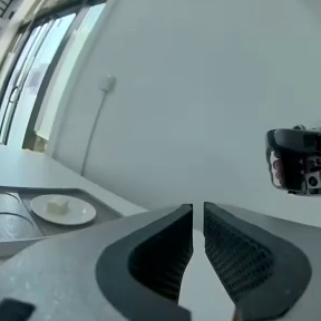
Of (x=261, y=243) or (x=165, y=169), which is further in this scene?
(x=165, y=169)

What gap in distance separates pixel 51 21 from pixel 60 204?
2820 millimetres

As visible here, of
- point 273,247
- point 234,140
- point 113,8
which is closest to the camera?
point 273,247

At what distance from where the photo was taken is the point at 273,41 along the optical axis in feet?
1.831

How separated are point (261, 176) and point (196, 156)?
285mm

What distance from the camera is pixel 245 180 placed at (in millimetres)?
645

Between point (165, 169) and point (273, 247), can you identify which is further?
point (165, 169)

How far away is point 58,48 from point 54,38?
400 mm

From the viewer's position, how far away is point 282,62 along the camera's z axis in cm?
55.4

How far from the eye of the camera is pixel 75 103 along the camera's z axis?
3.289 feet

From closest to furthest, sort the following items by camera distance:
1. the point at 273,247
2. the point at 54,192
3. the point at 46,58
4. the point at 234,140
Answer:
the point at 273,247 < the point at 54,192 < the point at 234,140 < the point at 46,58

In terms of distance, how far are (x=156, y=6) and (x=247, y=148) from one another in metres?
1.036

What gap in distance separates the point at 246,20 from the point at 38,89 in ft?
7.081

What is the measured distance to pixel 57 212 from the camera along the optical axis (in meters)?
0.421

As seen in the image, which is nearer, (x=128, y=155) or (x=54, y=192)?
(x=54, y=192)

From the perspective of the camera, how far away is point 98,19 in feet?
3.147

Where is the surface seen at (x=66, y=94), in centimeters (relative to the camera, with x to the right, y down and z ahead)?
(-64.1, -40.9, 102.0)

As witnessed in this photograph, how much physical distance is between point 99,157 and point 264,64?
0.953 m

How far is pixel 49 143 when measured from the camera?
1.052m

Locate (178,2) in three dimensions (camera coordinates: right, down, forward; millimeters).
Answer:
(74, -951, 743)

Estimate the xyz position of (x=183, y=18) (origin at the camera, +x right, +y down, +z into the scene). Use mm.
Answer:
(102, -798, 733)

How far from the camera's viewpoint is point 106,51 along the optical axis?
3.043 ft

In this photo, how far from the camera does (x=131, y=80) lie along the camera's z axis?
0.850m
